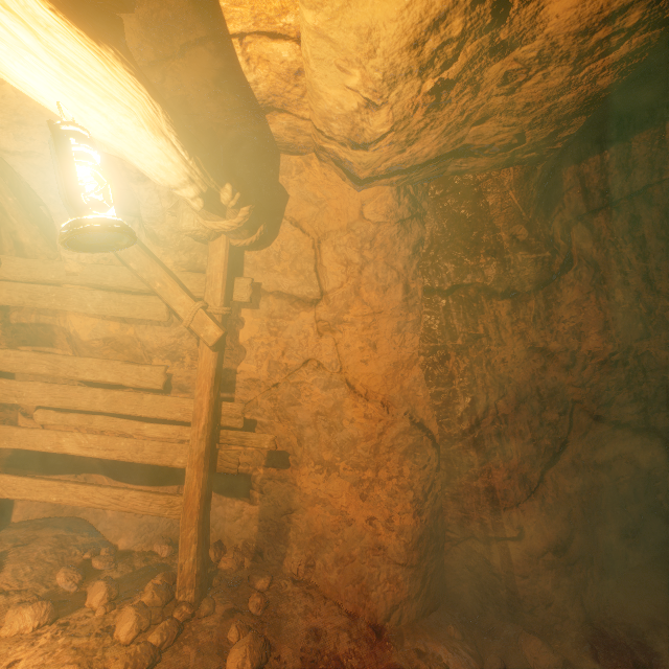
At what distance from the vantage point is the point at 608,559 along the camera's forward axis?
341 centimetres

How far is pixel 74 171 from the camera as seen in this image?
3.66 ft

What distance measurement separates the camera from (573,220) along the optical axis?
3393 millimetres

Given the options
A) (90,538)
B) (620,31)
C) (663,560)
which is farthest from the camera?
(90,538)

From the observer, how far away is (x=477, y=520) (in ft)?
11.6

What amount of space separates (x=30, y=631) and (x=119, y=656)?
0.98 meters

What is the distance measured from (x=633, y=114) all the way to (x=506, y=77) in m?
1.90

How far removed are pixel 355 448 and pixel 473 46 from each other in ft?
11.3

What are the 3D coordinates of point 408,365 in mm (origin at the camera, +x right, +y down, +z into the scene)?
(796, 333, 3615)

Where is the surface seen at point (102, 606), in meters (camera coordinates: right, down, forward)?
(-2.20, 2.59, 3.18)

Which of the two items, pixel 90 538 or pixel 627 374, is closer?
pixel 627 374

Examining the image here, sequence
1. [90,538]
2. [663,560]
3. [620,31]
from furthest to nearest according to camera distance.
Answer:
[90,538] → [663,560] → [620,31]

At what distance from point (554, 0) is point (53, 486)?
5402 mm

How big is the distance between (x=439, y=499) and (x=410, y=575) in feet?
2.60

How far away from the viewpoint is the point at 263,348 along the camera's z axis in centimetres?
382

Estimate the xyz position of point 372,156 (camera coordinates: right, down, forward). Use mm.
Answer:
(290, -1354, 2541)

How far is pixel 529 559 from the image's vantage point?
3225 millimetres

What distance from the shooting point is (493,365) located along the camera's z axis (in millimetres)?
3514

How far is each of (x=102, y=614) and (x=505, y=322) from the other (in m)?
4.80

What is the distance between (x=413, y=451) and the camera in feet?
11.7

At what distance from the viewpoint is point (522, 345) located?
3.49 m

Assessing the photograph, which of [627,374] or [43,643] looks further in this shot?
[627,374]

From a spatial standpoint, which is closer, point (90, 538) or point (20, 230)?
point (20, 230)
